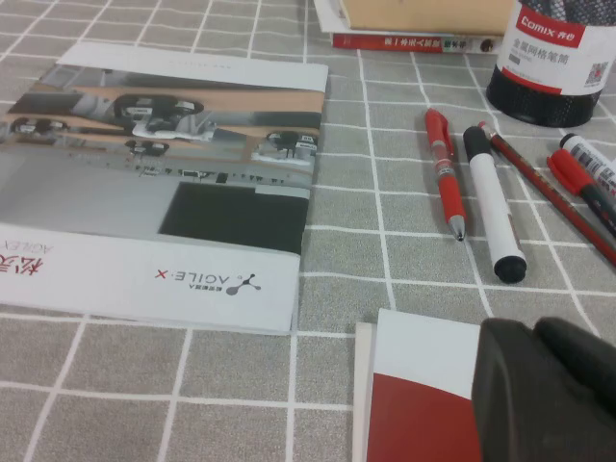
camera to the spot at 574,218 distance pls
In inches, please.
13.8

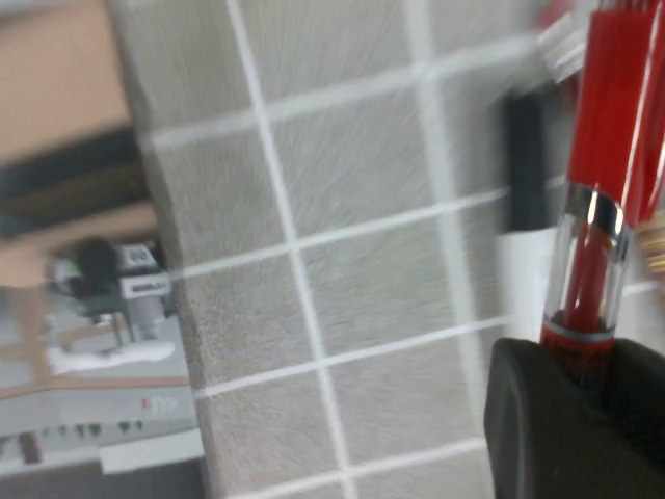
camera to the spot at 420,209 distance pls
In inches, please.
8.3

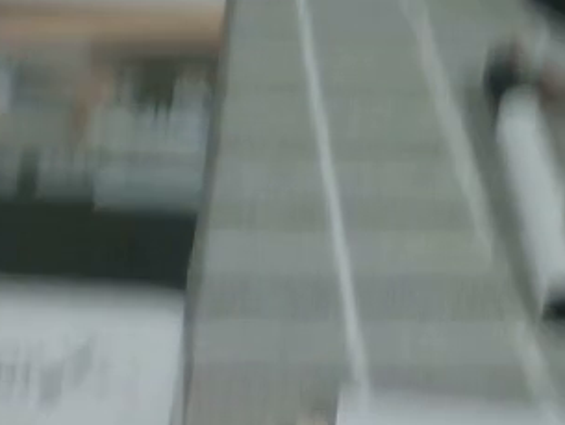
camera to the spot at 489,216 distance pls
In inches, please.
13.7

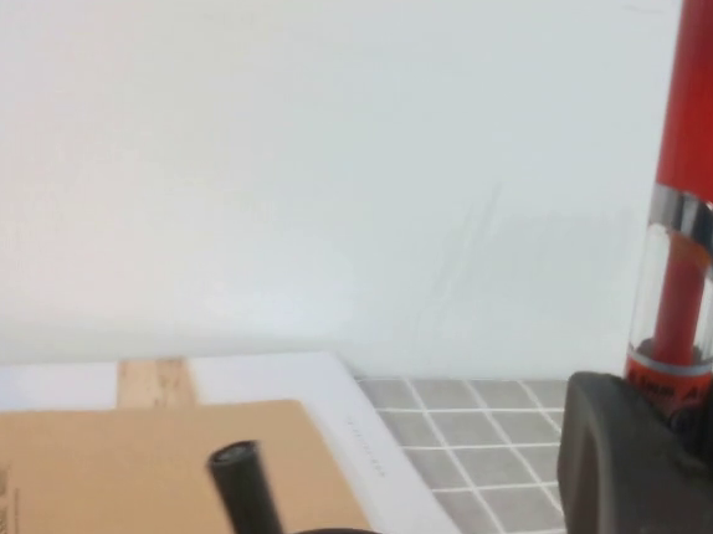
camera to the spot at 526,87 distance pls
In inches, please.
19.0

